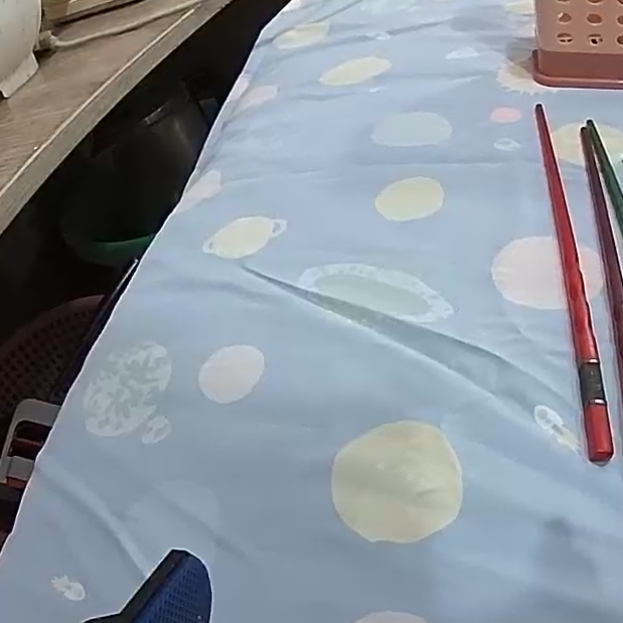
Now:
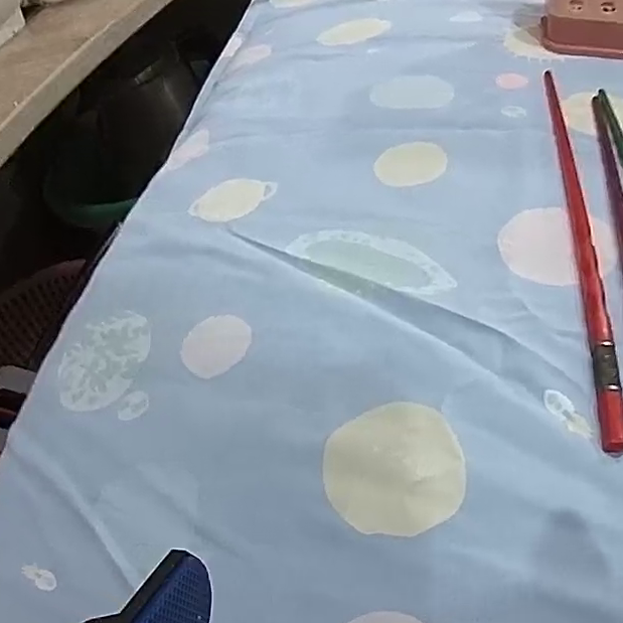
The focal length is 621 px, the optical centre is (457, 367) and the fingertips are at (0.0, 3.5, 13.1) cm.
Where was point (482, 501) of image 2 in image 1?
[480, 510]
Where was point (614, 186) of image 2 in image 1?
[601, 212]
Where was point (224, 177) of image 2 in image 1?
[236, 215]
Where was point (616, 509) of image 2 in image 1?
[606, 515]
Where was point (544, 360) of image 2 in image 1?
[535, 379]
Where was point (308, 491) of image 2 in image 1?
[318, 505]
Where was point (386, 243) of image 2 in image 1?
[389, 274]
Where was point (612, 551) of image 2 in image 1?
[601, 553]
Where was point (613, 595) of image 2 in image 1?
[604, 594]
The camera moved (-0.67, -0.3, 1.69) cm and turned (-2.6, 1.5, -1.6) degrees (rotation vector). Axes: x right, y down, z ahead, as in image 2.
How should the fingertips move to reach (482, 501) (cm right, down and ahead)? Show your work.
Same point in image 1: (480, 510)
Lens distortion: small
With the camera's turn undone = (480, 510) rotated by (2.6, -1.5, 1.6) degrees = (460, 481)
Disparity in x = 460 - 482 = -22 px
Pixels from centre = 460 - 457 = 3 px
Depth = (focal length * move right - pixels from centre * move ahead) / disparity = (621 * (-0.67) - 3 * 1.69) / (-22) = (-416.07 - 5.07) / (-22) = -421.14 / (-22) = 19.1 cm
Right of the camera = (x - centre x) * depth / focal length = (482 - 457) * 19.1 / 621 = 0.8 cm
Down from the camera = (y - centre y) * depth / focal length = (501 - 367) * 19.1 / 621 = 4.1 cm
Offset = (right, down, depth) - fingertips = (0.8, 4.1, 19.1) - (0.0, 3.5, 13.1) = (0.8, 0.6, 6.0) cm
Between the fingers? no
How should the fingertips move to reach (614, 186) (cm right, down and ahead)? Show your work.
Same point in image 1: (601, 212)
Lens distortion: noticeable, but triangulation still works here
With the camera's turn undone = (601, 212) rotated by (2.6, -1.5, 1.6) degrees = (590, 187)
Disparity in x = 590 - 614 = -24 px
Pixels from centre = 590 - 457 = 133 px
Depth = (focal length * move right - pixels from centre * move ahead) / disparity = (621 * (-0.67) - 133 * 1.69) / (-24) = (-416.07 - 224.77) / (-24) = -640.84 / (-24) = 26.7 cm
Right of the camera: about 7.1 cm
Down from the camera: about -8.2 cm
Offset = (right, down, depth) - fingertips = (7.1, -8.2, 26.7) - (0.0, 3.5, 13.1) = (7.1, -11.7, 13.6) cm
Between the fingers? no
